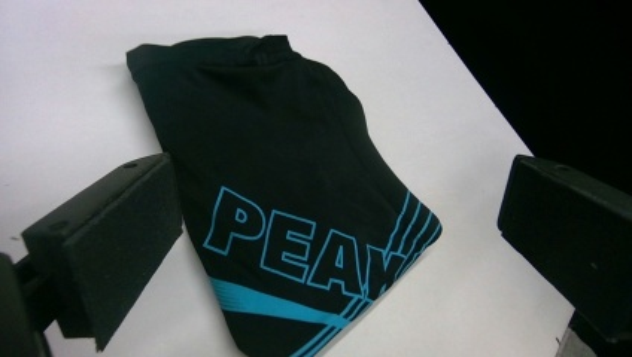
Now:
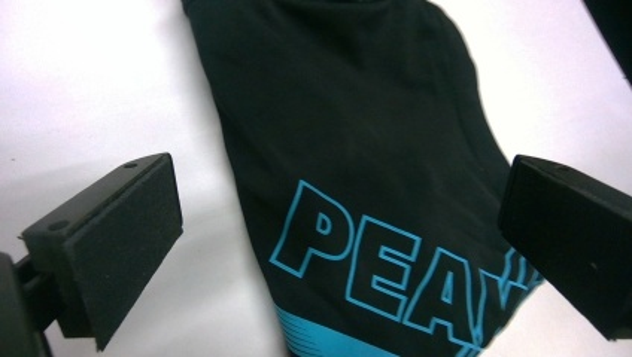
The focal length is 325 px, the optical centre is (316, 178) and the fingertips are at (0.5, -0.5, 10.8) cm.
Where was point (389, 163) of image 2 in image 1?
[291, 173]
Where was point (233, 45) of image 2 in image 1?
[169, 99]
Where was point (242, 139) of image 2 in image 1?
[178, 161]
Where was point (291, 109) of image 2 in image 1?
[213, 139]
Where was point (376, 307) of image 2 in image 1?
[285, 273]
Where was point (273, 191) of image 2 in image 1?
[203, 195]
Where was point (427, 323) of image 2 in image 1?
[325, 282]
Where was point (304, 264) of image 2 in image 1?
[228, 244]
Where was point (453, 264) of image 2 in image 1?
[343, 240]
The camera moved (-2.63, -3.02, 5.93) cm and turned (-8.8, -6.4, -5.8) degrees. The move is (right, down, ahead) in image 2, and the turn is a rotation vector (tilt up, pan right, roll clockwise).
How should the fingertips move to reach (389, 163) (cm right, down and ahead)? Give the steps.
Same point in image 1: (291, 173)
Lens distortion: small
Corrected for the turn = (291, 173) rotated by (8.8, 6.4, 5.8) degrees = (330, 122)
Parallax in x = 330 - 389 = -59 px
Pixels from centre = 330 - 316 = 14 px
Depth = (focal length × move right - pixels from centre × move ahead) / parallax = (325 × (-2.63) - 14 × 5.93) / (-59) = (-854.75 - 83.02) / (-59) = -937.77 / (-59) = 15.9 cm
Right of the camera = (x - centre x) × depth / focal length = (389 - 316) × 15.9 / 325 = 3.6 cm
Down from the camera = (y - centre y) × depth / focal length = (163 - 178) × 15.9 / 325 = -0.7 cm
From the fingertips = (right, down, depth) - fingertips = (3.6, -0.7, 15.9) - (0.5, -0.5, 10.8) = (3.1, -0.2, 5.1) cm
Would the fingertips close on that exact spot? no
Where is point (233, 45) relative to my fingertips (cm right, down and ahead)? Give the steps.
Same point in image 1: (169, 99)
Lens distortion: small
Corrected for the turn = (169, 99) rotated by (8.8, 6.4, 5.8) degrees = (215, 35)
Parallax in x = 215 - 233 = -18 px
Pixels from centre = 215 - 316 = -101 px
Depth = (focal length × move right - pixels from centre × move ahead) / parallax = (325 × (-2.63) - (-101) × 5.93) / (-18) = (-854.75 - (-598.93)) / (-18) = -255.82 / (-18) = 14.2 cm
Right of the camera = (x - centre x) × depth / focal length = (233 - 316) × 14.2 / 325 = -3.6 cm
Down from the camera = (y - centre y) × depth / focal length = (45 - 178) × 14.2 / 325 = -5.8 cm
From the fingertips = (right, down, depth) - fingertips = (-3.6, -5.8, 14.2) - (0.5, -0.5, 10.8) = (-4.1, -5.3, 3.4) cm
Would the fingertips close on that exact spot? no
